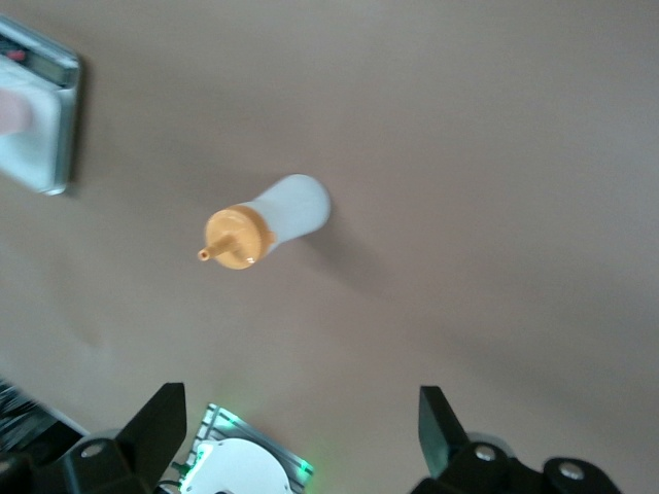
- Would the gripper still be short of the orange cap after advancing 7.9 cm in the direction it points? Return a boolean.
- True
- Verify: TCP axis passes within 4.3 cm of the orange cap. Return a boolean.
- False
